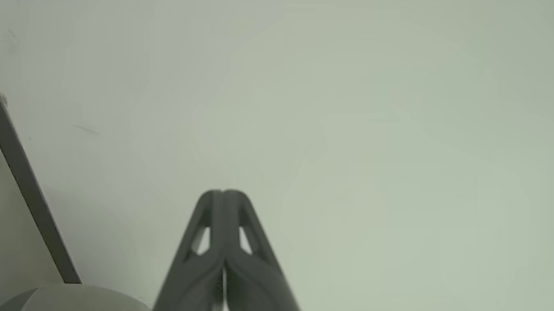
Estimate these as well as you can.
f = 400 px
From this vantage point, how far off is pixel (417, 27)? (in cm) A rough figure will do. 68 cm
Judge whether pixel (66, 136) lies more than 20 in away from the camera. yes
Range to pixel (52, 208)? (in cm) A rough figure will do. 87 cm
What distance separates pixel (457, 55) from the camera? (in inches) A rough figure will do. 28 in
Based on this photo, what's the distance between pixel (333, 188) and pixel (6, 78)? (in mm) 678 mm
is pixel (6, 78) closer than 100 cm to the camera yes
